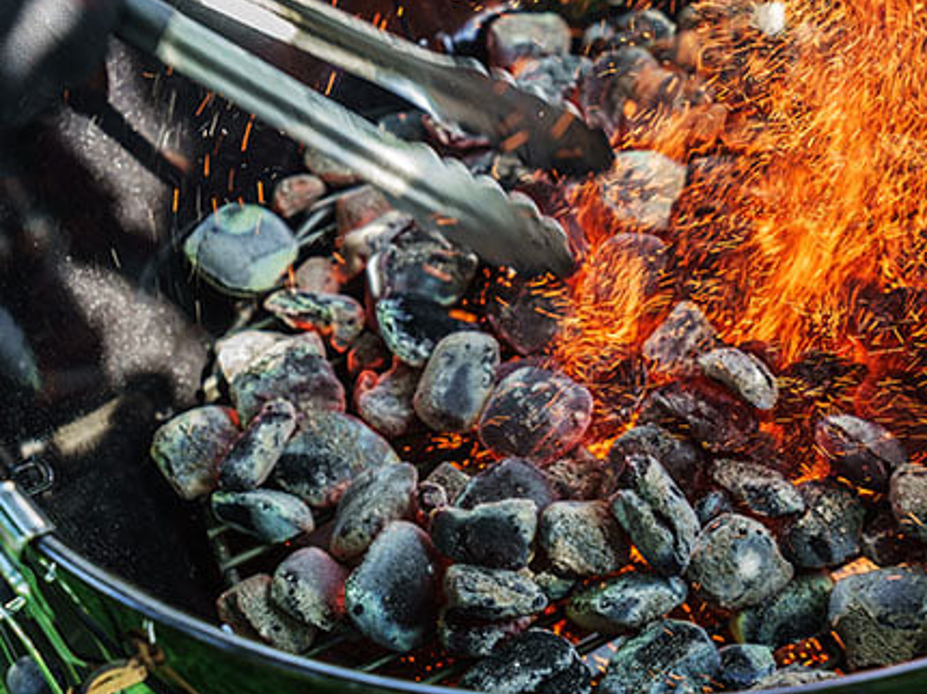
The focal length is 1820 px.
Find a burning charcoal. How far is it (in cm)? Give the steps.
Position in the image: (531, 667)
Edges: (464, 673), (585, 667)
Apparent size = √((585 - 464)² + (673 - 667)²) = 121 px
Actual size ≈ 5.0 cm
Distance = focal length · actual size / apparent size = 1820 · 5.0 / 121 = 75.2 cm
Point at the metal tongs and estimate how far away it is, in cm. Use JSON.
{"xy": [371, 63], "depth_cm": 94.5}
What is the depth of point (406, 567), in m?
0.797
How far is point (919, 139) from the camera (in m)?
1.001
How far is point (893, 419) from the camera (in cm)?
86.6
